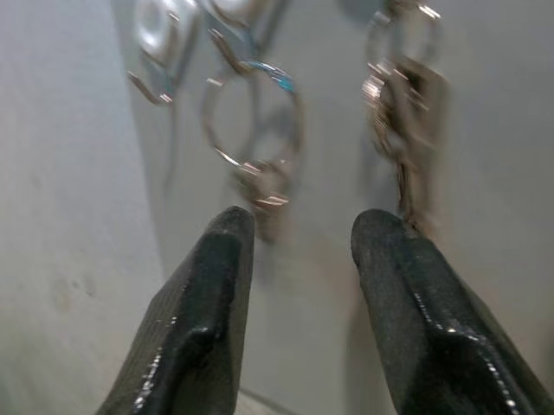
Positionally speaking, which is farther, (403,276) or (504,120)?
(504,120)

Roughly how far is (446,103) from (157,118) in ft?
0.51

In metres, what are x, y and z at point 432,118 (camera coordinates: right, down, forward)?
(0.045, -0.025, 0.098)

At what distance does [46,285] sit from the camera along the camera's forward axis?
17.17 inches

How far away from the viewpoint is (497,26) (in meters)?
0.09

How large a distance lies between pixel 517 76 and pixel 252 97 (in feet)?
0.31

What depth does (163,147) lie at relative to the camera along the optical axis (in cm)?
20.2

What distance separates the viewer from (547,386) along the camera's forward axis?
0.315 ft

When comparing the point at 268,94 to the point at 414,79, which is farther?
the point at 268,94

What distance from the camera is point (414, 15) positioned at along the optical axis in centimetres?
9.7

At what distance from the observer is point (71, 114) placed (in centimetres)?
28.6

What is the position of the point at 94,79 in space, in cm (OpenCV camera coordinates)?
(-12.8, -9.1, 24.8)

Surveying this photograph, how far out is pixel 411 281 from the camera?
0.216 ft

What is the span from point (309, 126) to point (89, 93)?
20.4 centimetres

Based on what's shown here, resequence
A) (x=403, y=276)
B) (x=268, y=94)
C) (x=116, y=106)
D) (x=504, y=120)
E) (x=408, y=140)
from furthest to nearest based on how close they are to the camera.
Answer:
(x=116, y=106) > (x=268, y=94) > (x=408, y=140) > (x=504, y=120) > (x=403, y=276)

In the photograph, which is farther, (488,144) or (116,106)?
(116,106)

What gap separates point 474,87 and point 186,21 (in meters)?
0.13

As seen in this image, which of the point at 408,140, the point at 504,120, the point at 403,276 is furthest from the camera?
the point at 408,140

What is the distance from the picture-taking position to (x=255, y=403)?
7.65 inches

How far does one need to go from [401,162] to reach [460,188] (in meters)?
0.02

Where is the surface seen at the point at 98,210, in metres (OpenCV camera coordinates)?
(-0.146, 0.004, 0.289)

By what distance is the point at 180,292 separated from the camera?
63 mm

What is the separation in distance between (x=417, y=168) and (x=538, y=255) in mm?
39
